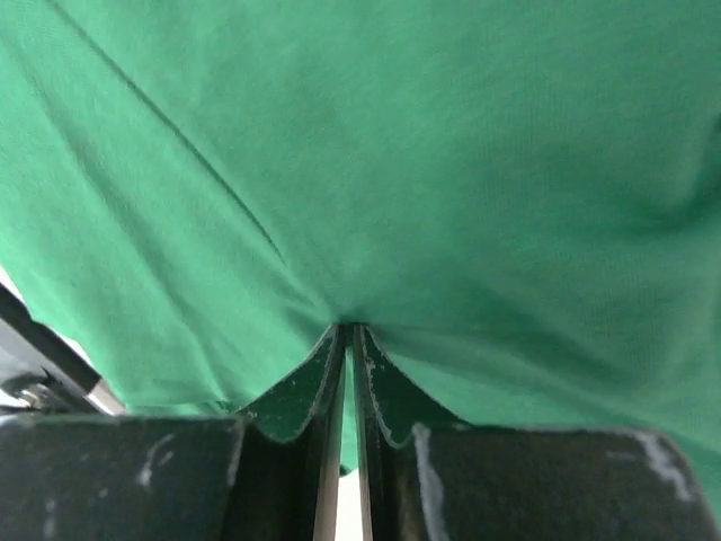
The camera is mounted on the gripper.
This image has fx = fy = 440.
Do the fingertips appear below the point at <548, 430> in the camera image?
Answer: no
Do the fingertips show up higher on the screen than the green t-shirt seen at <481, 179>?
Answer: no
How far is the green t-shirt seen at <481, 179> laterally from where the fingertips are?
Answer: 29mm to the right
